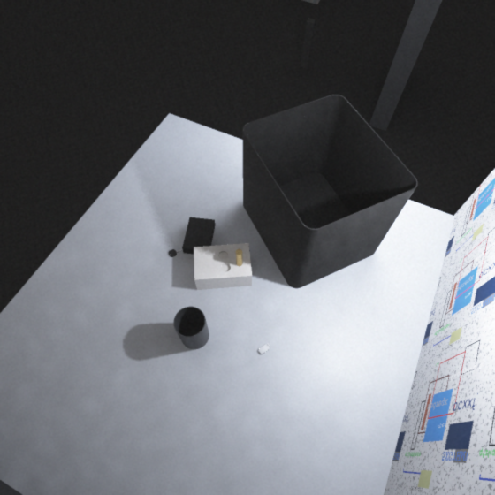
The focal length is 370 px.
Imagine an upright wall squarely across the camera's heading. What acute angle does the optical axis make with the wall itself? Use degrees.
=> 29
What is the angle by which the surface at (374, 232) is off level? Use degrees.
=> 90
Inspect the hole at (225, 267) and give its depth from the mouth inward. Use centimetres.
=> 1
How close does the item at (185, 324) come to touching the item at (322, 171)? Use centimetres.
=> 27
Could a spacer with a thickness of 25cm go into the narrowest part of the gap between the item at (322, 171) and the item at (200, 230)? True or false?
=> false
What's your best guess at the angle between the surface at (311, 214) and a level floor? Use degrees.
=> 0
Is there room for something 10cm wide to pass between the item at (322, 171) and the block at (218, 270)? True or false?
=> false
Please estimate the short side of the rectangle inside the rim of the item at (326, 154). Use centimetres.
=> 31
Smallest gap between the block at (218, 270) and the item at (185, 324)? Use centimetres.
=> 10
